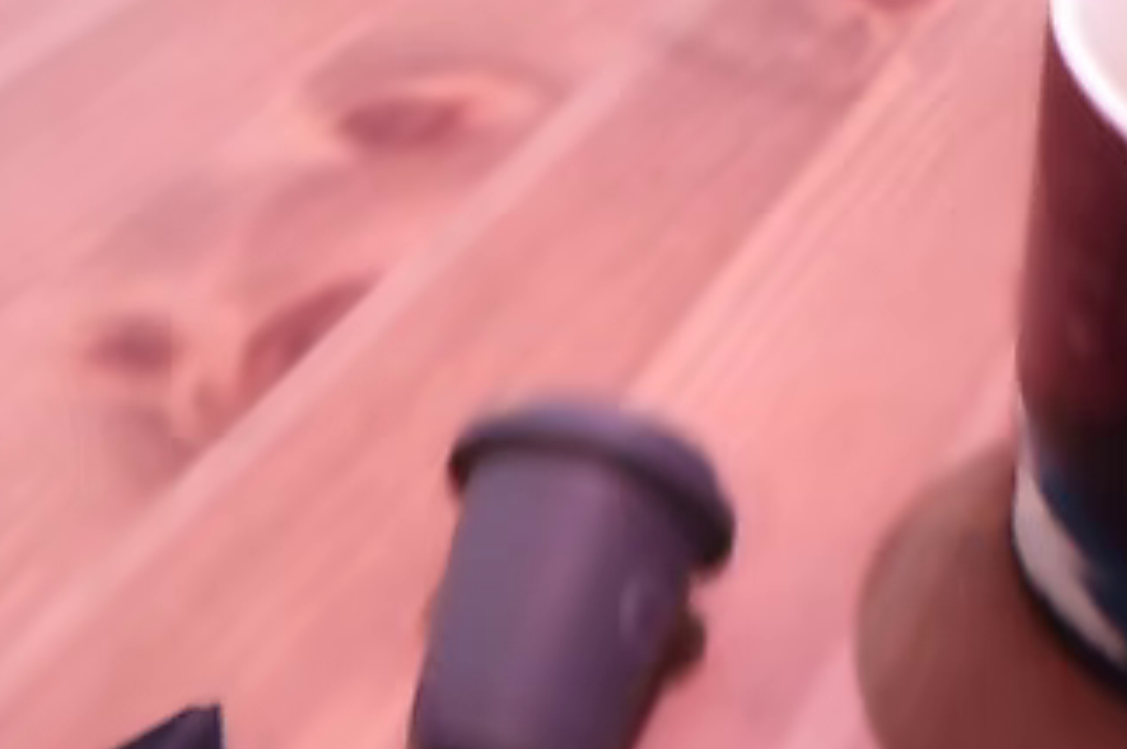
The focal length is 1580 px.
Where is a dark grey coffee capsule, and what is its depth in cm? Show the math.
Pixel: (593, 519)
Edge pixels: (442, 591), (677, 627)
Span in pixels = √((677 - 442)² + (627 - 591)²) = 238 px
True span ≈ 2.7 cm
Distance = focal length × true span / span in pixels = 1580 × 2.7 / 238 = 17.9 cm
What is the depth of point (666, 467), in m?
0.18
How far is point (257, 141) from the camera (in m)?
0.28
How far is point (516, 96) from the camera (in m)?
0.29
